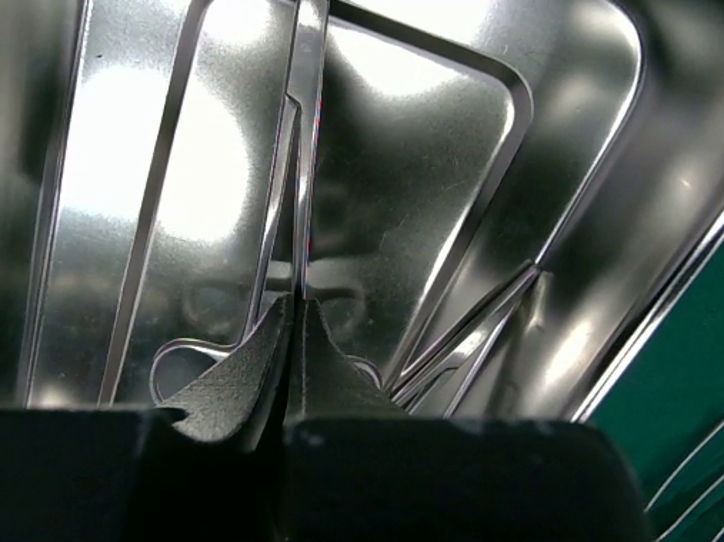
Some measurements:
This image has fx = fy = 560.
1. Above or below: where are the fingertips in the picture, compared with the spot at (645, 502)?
Above
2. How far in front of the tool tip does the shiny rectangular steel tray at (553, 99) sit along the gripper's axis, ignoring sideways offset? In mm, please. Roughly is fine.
44 mm
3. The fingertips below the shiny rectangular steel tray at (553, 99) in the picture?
Yes
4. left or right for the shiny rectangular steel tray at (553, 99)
Right
